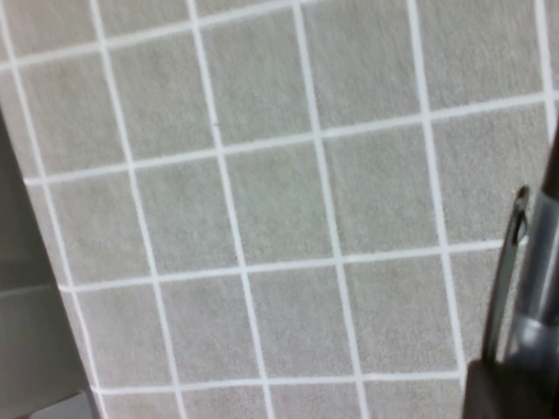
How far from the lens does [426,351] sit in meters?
0.25

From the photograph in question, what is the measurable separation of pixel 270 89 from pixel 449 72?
0.06 meters

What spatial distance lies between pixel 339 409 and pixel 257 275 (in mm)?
62

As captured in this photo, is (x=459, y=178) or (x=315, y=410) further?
(x=315, y=410)

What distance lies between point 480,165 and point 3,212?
29.3 centimetres

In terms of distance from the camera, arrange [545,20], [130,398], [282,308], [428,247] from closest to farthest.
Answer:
[545,20] < [428,247] < [282,308] < [130,398]

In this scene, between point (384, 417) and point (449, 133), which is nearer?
point (449, 133)

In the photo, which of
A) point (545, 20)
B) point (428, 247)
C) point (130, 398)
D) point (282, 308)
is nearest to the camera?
point (545, 20)

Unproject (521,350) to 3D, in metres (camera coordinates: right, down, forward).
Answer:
(0.049, 0.029, 0.136)

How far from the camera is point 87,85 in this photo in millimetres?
263

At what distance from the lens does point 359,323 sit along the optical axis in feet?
0.83

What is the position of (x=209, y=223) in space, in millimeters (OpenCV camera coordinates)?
(-28, 5, 262)

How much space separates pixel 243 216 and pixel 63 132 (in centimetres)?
8.2

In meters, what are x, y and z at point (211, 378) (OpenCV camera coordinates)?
(-0.028, 0.071, 0.276)

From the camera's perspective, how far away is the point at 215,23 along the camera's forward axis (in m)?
0.24

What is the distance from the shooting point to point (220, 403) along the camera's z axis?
27.7 cm

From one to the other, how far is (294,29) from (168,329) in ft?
0.43

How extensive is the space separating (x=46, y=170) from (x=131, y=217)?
0.136ft

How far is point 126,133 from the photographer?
26.3 centimetres

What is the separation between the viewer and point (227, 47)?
0.25 meters

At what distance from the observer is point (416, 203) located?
23.8 cm

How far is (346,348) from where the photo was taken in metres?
0.26
